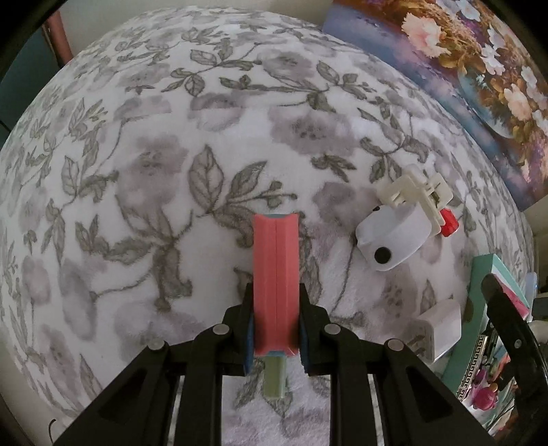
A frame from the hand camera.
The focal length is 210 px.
The white charger at (x=438, y=329) lies at roughly 4.4in from the camera.
distance from the coral-pink block at (x=275, y=274) to the white charger at (x=438, y=329) is roughly 5.4in
Comparing the coral-pink block at (x=275, y=274) with the spot at pixel (x=120, y=280), the nearer to the camera is the coral-pink block at (x=275, y=274).
The spot at pixel (x=283, y=159) appears at a camera distance of 5.9in.
The spot at pixel (x=355, y=386) lies at roughly 1.9in from the camera.
From the lens, the spot at pixel (x=134, y=150) is about 5.3in away.
The estimated depth of the spot at pixel (x=266, y=291) from the camera is 3.6in.
The distance between the camera and the spot at pixel (x=236, y=202) comes out to 5.4in.
